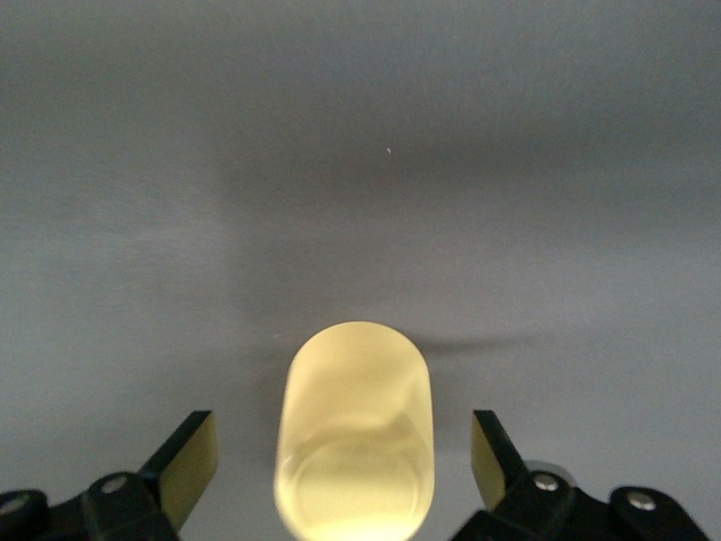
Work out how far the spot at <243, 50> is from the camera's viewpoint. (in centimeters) The depth is 20.8 cm.
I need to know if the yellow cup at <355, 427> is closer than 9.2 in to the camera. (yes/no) yes
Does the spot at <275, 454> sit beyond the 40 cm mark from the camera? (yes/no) no
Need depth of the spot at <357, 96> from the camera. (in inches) Looks like 8.3 in.
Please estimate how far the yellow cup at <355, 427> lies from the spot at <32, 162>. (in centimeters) 20.6 cm
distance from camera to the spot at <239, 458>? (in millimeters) Its depth is about 245 mm.
